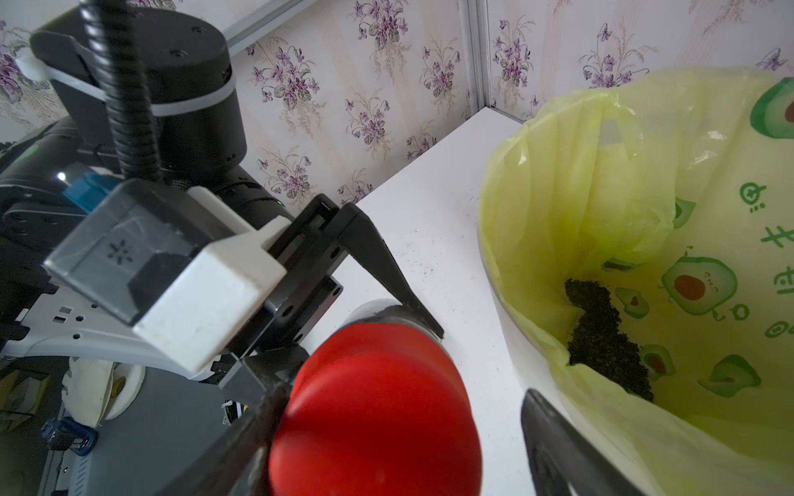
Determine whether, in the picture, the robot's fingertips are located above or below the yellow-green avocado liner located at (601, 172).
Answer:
The robot's fingertips appear below the yellow-green avocado liner located at (601, 172) in the picture.
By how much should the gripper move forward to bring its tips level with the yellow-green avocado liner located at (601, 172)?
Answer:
22.4 centimeters.
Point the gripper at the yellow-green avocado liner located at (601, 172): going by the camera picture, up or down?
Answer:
Move up in the image.
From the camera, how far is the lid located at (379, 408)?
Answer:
The camera is 7.8 centimeters from the lid located at (379, 408).
